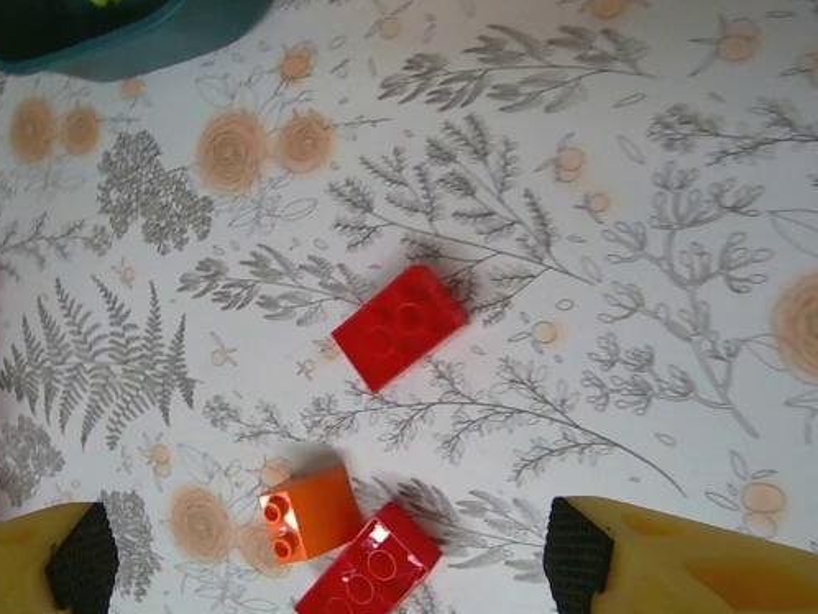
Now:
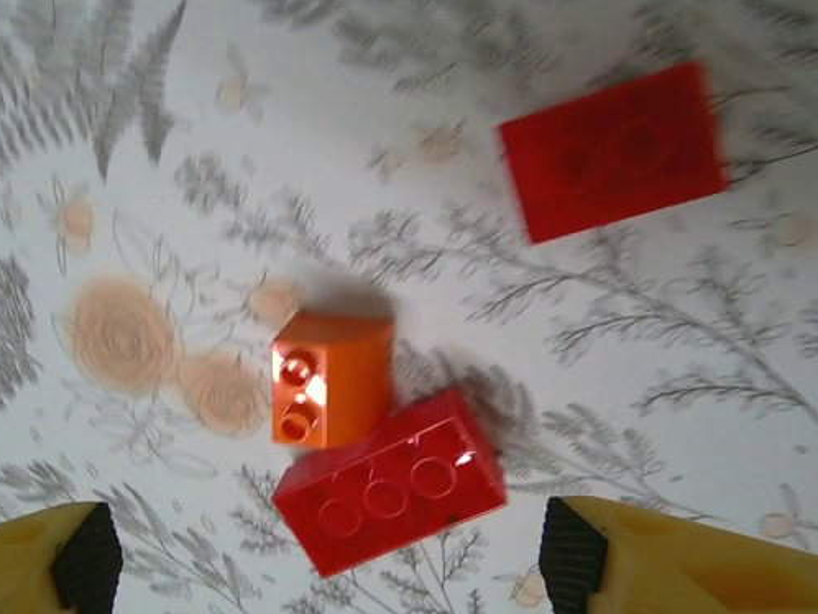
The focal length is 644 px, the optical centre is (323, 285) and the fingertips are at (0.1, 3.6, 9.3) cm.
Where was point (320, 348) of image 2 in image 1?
[285, 490]
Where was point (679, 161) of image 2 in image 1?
[433, 319]
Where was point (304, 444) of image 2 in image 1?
[292, 560]
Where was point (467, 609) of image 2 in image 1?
out of view
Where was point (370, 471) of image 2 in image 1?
[345, 571]
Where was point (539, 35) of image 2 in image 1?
[358, 271]
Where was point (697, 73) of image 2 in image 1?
[428, 268]
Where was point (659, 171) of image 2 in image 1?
[426, 327]
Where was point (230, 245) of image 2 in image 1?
[242, 445]
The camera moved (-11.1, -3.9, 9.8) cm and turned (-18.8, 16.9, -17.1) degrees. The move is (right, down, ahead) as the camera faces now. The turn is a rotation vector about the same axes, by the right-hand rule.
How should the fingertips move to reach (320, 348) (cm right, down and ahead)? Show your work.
Match in image 1: (285, 490)
Lens distortion: small
Without the rotation = (285, 490) rotated by (18.8, -16.9, 17.1) degrees = (63, 231)
Parallax in x = 63 - 320 = -257 px
Pixels from centre = 63 - 323 = -260 px
Depth = (focal length * move right - pixels from centre * move ahead) / parallax = (644 * (-11.1) - (-260) * 9.8) / (-257) = (-7148.4 - (-2548)) / (-257) = -4600.4 / (-257) = 17.9 cm
Right of the camera = (x - centre x) * depth / focal length = (320 - 323) * 17.9 / 644 = -0.1 cm
Down from the camera = (y - centre y) * depth / focal length = (348 - 285) * 17.9 / 644 = 1.8 cm
From the fingertips = (right, down, depth) - fingertips = (-0.1, 1.8, 17.9) - (0.1, 3.6, 9.3) = (-0.2, -1.8, 8.6) cm
Is that point where the fingertips would close? no
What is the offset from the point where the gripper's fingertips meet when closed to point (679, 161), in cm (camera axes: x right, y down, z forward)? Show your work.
Match in image 1: (433, 319)
Lens distortion: small
Without the rotation = (433, 319) rotated by (18.8, -16.9, 17.1) degrees = (260, 108)
Parallax in x = 260 - 679 = -419 px
Pixels from centre = 260 - 323 = -63 px
Depth = (focal length * move right - pixels from centre * move ahead) / parallax = (644 * (-11.1) - (-63) * 9.8) / (-419) = (-7148.4 - (-617.4)) / (-419) = -6531 / (-419) = 15.6 cm
Right of the camera = (x - centre x) * depth / focal length = (679 - 323) * 15.6 / 644 = 8.6 cm
Down from the camera = (y - centre y) * depth / focal length = (161 - 285) * 15.6 / 644 = -3.0 cm
From the fingertips = (right, down, depth) - fingertips = (8.6, -3.0, 15.6) - (0.1, 3.6, 9.3) = (8.5, -6.6, 6.3) cm
Is that point where the fingertips would close? no
